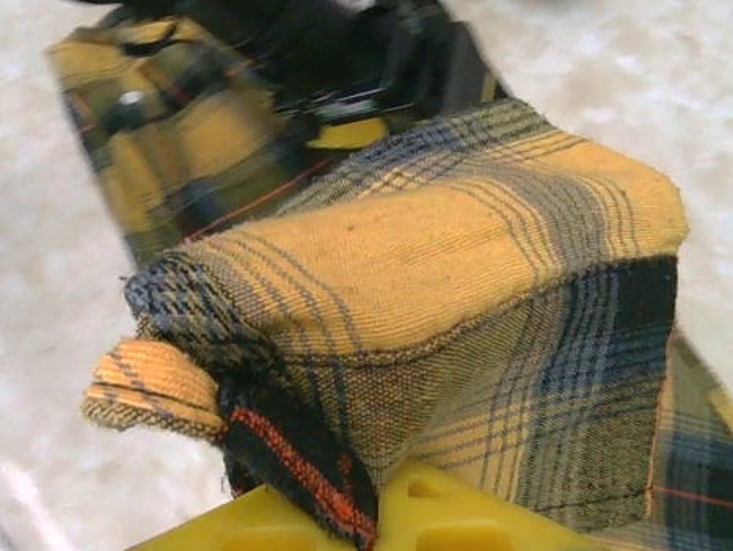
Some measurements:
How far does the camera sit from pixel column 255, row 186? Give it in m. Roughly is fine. 0.43 m
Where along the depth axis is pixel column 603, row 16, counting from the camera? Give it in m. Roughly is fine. 0.50 m
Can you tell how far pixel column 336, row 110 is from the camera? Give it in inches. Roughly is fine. 14 in
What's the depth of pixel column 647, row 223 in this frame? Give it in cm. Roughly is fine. 10 cm
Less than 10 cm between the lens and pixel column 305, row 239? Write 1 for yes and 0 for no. 1
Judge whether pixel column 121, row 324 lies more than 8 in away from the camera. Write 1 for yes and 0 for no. 1
